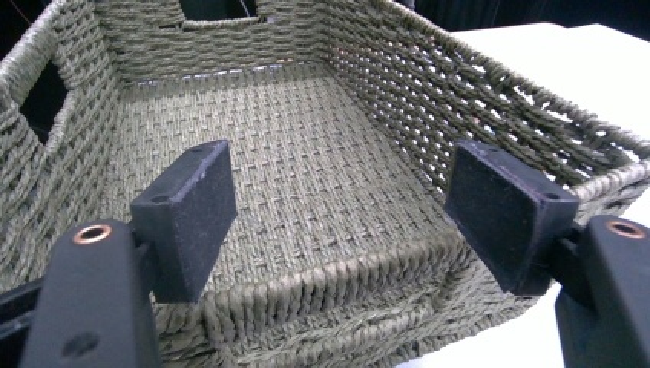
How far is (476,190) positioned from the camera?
9.4 cm

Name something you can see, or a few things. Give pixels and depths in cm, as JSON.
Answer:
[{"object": "white tabletop", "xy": [569, 63], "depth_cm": 49.5}, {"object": "green woven basket", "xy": [307, 161], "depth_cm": 29.8}]

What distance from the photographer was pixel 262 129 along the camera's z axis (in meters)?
0.332

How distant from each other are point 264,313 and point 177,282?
25 millimetres

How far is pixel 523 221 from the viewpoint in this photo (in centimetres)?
7.6

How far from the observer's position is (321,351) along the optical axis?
0.123 meters

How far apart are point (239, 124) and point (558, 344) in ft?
1.003

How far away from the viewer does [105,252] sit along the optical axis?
63 mm

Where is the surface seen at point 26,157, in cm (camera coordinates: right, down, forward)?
(-14.9, -1.4, 16.5)

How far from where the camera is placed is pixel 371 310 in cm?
13.9

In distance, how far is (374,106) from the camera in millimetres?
339

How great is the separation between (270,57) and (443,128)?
265 millimetres

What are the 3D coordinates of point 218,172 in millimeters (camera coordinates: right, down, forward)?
(-32, -3, 98)

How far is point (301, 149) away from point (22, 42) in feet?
0.652

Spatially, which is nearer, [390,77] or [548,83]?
[390,77]

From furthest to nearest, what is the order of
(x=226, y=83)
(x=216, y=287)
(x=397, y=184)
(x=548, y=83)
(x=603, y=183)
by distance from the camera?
(x=548, y=83)
(x=226, y=83)
(x=397, y=184)
(x=216, y=287)
(x=603, y=183)

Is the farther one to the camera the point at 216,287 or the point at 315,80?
the point at 315,80

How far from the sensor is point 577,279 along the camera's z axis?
6.6 cm
